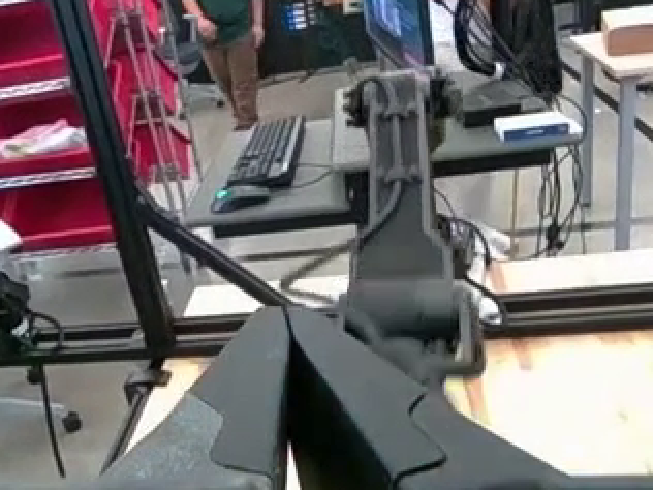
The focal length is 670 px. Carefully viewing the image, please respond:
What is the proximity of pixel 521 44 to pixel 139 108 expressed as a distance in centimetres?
194.1

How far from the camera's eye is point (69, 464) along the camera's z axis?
206.6 centimetres

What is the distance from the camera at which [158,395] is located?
84.2 centimetres

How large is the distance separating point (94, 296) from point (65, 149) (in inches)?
29.64

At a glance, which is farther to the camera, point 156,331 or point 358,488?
point 156,331

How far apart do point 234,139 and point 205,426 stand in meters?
1.850

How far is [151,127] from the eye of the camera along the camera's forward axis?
10.209 feet

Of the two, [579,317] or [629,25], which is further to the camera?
[629,25]

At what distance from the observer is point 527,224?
3125mm

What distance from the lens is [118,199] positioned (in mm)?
789

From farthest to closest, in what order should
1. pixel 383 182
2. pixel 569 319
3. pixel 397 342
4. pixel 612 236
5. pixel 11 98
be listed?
pixel 612 236, pixel 11 98, pixel 569 319, pixel 383 182, pixel 397 342

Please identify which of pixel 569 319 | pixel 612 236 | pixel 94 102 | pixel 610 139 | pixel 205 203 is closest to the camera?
pixel 94 102

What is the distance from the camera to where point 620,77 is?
8.734 ft

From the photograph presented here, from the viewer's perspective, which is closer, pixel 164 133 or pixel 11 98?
pixel 11 98

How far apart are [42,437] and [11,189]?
1.077 metres

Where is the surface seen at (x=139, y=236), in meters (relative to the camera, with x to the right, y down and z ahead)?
(-0.237, -0.010, 0.825)

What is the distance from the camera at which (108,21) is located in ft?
9.049

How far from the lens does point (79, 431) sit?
7.214 ft

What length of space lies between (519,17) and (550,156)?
44.8 centimetres

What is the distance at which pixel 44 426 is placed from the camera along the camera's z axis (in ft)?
7.275

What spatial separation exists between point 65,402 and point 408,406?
2.533 m

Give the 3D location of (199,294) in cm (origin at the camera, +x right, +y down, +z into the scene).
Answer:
(-20.4, 7.8, 105.1)

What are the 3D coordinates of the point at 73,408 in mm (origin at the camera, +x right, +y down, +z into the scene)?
(-906, 585, 2310)
